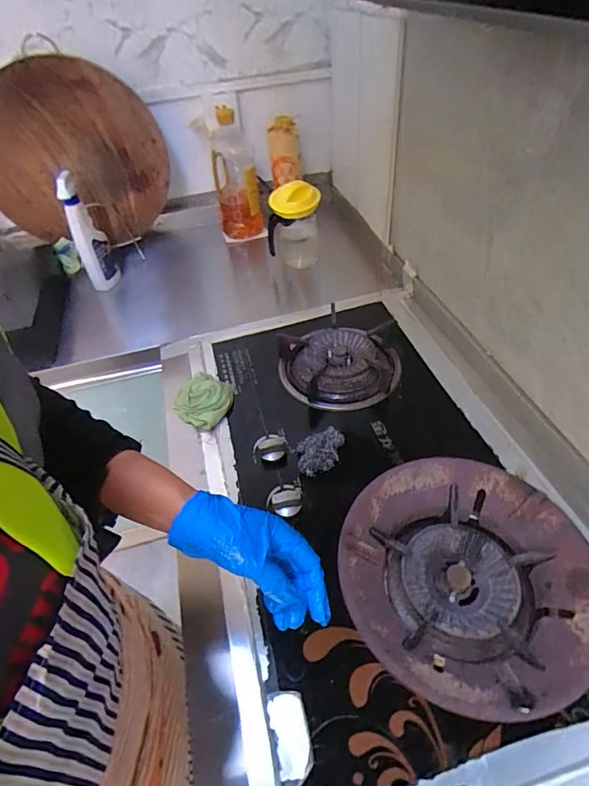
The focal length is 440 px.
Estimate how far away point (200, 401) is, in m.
0.700
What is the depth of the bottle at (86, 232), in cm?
95.4
